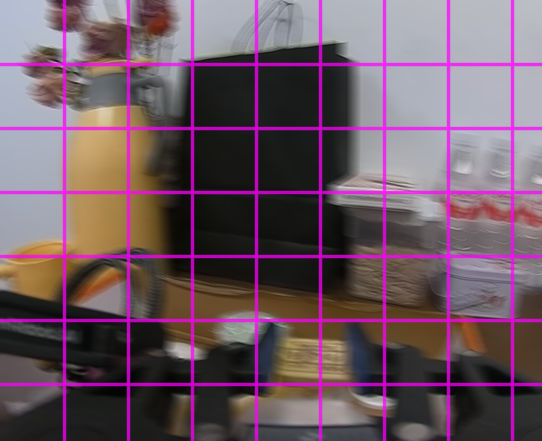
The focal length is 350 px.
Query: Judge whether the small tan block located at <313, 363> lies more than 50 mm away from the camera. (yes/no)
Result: Yes
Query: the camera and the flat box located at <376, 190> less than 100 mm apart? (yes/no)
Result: No
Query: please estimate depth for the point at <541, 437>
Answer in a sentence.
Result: The distance from the camera to the point at <541, 437> is 38 mm.
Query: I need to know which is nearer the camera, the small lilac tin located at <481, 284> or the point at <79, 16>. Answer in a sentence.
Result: Of the point at <79, 16> and the small lilac tin located at <481, 284>, the one nearer the lens is the small lilac tin located at <481, 284>.
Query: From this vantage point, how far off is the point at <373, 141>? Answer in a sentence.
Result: The camera sees the point at <373, 141> at a depth of 514 mm.
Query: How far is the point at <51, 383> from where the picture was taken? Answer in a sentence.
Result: From the viewpoint of this photo, the point at <51, 383> is 225 mm away.
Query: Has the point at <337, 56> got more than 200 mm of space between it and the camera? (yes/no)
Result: Yes
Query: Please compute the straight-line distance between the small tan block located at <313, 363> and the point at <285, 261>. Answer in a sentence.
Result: The real-world distance between the small tan block located at <313, 363> and the point at <285, 261> is approximately 354 mm.
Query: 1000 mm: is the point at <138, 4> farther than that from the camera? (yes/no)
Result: No
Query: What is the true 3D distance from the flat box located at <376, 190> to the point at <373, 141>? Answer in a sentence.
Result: The distance of the flat box located at <376, 190> from the point at <373, 141> is about 171 mm.
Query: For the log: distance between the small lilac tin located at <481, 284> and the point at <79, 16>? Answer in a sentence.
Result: Taking depth into account, the small lilac tin located at <481, 284> and the point at <79, 16> are 762 mm apart.
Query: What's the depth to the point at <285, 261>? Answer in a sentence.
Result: In this image, the depth of the point at <285, 261> is roughly 472 mm.
